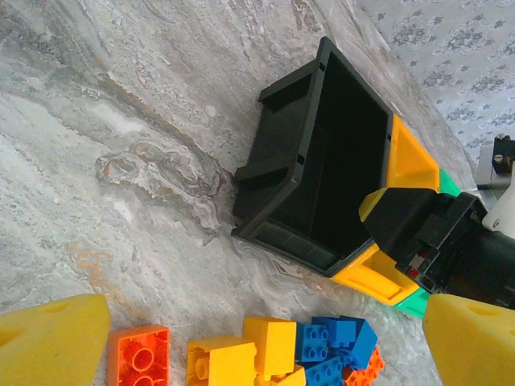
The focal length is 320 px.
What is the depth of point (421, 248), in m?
0.210
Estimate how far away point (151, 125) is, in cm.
23.9
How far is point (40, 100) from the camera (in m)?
0.193
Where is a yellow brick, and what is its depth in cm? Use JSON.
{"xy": [220, 361], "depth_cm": 21.2}
